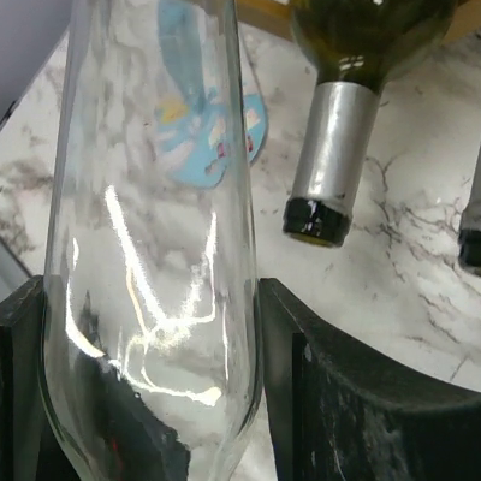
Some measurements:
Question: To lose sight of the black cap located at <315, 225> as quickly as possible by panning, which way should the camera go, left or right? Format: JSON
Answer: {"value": "left"}

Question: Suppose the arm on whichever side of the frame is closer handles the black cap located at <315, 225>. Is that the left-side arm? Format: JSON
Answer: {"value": "no"}

